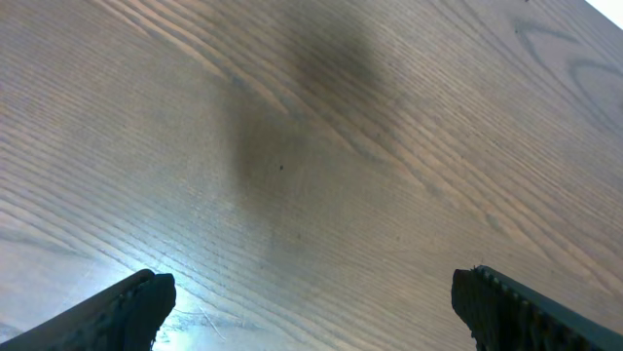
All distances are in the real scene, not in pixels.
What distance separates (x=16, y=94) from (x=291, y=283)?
267mm

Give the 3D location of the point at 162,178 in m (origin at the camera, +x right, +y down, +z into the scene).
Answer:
(-0.128, 0.003, 0.264)

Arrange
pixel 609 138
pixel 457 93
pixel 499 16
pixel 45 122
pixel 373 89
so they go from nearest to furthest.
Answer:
pixel 45 122, pixel 373 89, pixel 457 93, pixel 499 16, pixel 609 138

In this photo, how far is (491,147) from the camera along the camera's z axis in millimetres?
358

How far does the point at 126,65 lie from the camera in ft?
0.87

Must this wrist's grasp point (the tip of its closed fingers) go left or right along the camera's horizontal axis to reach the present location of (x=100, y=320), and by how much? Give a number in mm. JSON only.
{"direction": "left", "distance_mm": 45}

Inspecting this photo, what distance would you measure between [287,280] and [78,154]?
7.90 inches

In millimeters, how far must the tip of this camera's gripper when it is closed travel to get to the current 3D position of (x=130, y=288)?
48

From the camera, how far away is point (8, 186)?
23.5 centimetres

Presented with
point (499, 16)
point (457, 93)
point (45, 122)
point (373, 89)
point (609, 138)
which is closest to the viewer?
point (45, 122)

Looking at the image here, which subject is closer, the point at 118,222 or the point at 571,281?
the point at 118,222

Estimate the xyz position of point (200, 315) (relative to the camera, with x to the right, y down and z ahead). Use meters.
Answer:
(-0.095, 0.116, 0.261)

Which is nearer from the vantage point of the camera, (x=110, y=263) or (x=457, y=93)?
(x=110, y=263)

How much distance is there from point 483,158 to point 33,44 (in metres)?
0.43

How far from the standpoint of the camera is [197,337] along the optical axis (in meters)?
0.26

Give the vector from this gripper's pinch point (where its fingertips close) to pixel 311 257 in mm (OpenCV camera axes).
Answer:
(-1, 41, 195)

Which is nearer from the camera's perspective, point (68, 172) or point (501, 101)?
point (68, 172)

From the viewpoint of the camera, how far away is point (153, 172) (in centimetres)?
26.3

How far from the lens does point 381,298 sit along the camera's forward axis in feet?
1.00

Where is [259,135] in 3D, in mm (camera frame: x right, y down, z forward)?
(-50, -37, 290)

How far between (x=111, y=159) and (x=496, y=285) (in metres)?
0.28

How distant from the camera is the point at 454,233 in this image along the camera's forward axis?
333 mm

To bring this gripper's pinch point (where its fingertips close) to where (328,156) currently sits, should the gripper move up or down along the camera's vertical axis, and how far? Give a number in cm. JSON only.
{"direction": "up", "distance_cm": 5.2}

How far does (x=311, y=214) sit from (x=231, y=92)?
0.13 meters

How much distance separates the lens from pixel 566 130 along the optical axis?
0.39 meters

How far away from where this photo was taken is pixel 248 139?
11.27 inches

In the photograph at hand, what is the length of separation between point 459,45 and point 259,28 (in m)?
0.23
